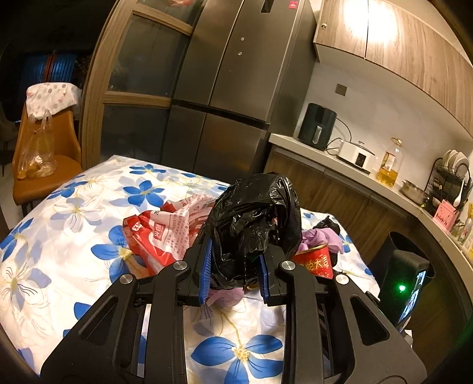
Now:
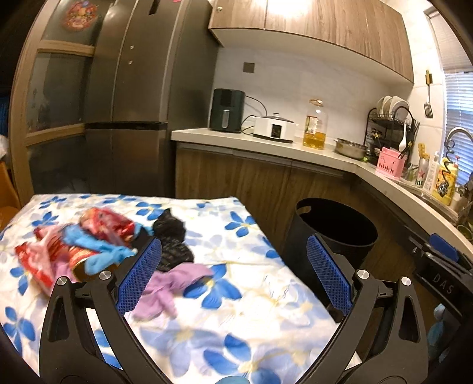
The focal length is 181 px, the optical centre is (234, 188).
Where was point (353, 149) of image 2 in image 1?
[417, 194]
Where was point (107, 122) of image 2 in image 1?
[202, 104]
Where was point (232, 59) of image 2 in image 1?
[327, 77]
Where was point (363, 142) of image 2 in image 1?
[424, 188]
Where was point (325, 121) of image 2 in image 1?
[400, 161]
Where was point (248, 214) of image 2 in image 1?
[346, 234]
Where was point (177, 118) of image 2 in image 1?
[277, 122]
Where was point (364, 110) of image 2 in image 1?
[431, 158]
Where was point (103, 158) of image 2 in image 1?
[188, 138]
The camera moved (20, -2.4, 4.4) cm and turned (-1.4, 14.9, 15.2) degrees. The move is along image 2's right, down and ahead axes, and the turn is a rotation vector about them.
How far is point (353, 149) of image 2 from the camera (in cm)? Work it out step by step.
Same point in image 1: (417, 194)
Lens distortion: too large to triangulate
Depth ≈ 101.4 cm
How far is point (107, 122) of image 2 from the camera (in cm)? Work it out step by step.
Same point in image 1: (202, 104)
Lens distortion: too large to triangulate
Depth ≈ 81.5 cm
